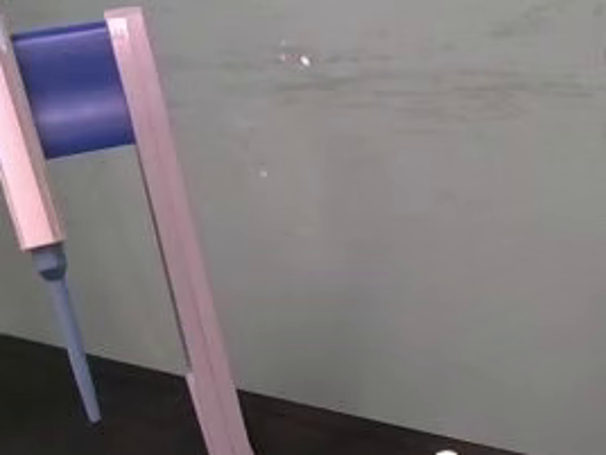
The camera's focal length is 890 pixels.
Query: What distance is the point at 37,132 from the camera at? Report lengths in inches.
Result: About 20.0 inches
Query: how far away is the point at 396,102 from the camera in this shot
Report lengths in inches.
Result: About 32.9 inches
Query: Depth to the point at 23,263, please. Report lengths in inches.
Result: About 53.6 inches
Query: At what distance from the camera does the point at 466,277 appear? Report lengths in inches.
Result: About 33.2 inches
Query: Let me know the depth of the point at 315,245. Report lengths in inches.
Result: About 37.6 inches
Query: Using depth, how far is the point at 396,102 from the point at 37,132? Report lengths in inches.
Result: About 15.9 inches
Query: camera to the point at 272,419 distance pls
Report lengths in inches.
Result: About 24.1 inches
